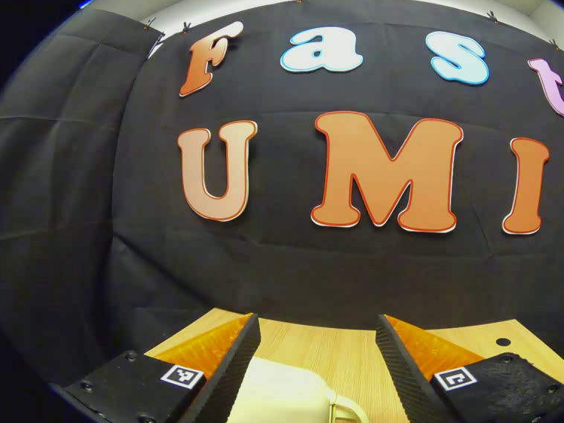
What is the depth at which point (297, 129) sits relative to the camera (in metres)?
0.567

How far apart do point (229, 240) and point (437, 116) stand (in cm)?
70.5

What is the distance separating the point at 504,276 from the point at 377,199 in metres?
0.463

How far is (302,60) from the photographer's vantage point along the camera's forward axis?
536mm

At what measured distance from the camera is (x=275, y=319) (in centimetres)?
73.7

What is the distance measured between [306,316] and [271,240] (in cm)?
30.1

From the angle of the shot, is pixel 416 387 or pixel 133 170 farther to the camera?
pixel 133 170

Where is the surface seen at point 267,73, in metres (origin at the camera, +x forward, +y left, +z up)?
(0.575, 0.059, 0.445)

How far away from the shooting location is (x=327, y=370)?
1.553ft

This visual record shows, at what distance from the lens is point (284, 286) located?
0.685 meters

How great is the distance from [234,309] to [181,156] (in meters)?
0.627

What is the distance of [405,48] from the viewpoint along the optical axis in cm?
43.3

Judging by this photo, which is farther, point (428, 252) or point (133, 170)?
point (133, 170)

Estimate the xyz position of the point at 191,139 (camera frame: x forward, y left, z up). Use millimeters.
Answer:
(688, 293, 255)

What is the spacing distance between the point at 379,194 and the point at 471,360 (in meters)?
0.503

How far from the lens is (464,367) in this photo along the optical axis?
5.5 cm

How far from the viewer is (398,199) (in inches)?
20.24

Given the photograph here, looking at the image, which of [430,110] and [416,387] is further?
[430,110]

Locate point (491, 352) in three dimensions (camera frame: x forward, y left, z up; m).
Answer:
(0.369, -0.601, -0.493)

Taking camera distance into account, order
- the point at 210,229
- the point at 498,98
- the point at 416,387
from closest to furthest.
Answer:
1. the point at 416,387
2. the point at 498,98
3. the point at 210,229

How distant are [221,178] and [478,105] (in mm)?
761

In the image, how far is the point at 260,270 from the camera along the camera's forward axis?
0.701 m

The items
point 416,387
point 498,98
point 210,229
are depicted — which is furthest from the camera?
point 210,229
